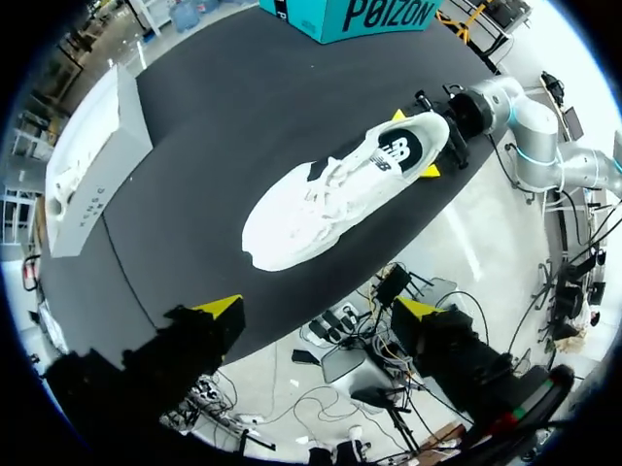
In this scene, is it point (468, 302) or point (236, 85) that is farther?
point (468, 302)

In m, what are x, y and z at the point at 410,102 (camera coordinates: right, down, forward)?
(0.184, -0.243, 0.308)

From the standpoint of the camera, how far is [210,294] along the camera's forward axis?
272 mm

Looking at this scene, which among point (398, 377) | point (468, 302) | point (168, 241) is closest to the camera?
point (168, 241)

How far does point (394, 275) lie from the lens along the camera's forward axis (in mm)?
957

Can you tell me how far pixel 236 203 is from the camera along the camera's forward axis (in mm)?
278

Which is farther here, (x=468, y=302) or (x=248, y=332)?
(x=468, y=302)

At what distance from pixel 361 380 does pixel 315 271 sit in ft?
2.635

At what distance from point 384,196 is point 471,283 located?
154.4 centimetres

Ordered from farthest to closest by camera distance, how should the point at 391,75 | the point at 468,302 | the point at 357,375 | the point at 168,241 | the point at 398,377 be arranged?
the point at 468,302, the point at 398,377, the point at 357,375, the point at 391,75, the point at 168,241

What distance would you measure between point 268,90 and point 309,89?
69mm

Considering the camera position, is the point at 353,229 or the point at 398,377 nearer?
the point at 353,229

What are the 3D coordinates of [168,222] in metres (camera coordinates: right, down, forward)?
(-0.234, -0.010, 0.267)

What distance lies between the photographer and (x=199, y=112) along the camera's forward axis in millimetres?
273

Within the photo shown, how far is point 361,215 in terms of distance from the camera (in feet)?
0.695

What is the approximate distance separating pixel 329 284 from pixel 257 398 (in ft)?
4.464

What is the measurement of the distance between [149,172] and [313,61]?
0.363m

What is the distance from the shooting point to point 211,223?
0.274m

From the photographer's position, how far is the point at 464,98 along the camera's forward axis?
0.191 meters

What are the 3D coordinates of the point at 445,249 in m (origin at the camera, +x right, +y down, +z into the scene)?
(0.847, 0.131, 1.132)

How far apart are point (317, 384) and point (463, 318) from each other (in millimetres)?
1380

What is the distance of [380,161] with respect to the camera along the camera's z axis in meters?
0.207

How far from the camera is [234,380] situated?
990 mm
